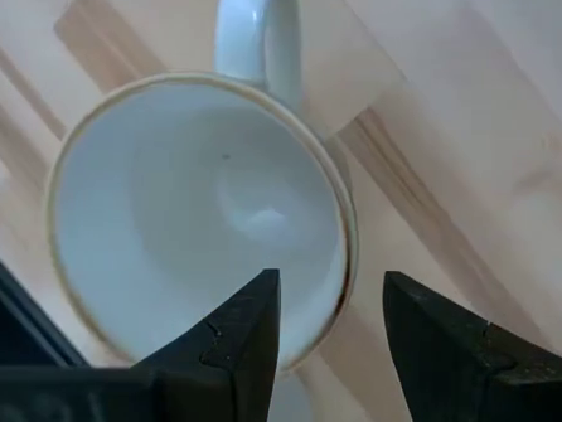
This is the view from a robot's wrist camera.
how far till the fingertips are even with the cream mug
Use metres. Tell me briefly. It's 0.083 meters.
To grab the cream mug, do I steer left or right? Tell me briefly. It's left for the cream mug.
